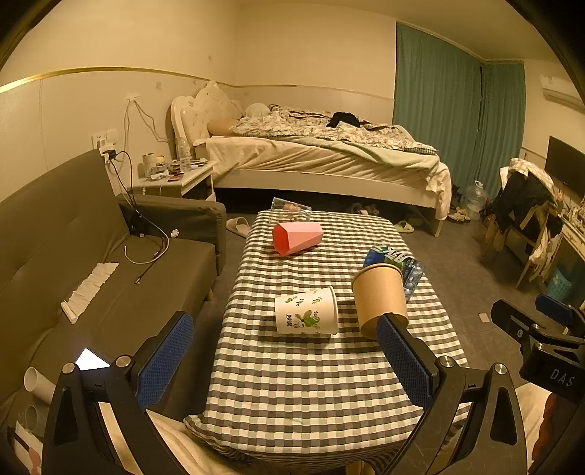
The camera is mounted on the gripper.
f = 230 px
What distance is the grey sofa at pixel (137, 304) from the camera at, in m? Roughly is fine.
0.57 meters
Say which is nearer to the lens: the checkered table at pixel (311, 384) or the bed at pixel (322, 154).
the checkered table
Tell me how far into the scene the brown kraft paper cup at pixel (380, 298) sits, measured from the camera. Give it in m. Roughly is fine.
0.28 meters
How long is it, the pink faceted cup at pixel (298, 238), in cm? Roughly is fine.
10 centimeters
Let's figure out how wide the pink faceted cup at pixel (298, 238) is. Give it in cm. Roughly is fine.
6 centimeters
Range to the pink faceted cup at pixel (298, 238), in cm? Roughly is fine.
44 centimeters
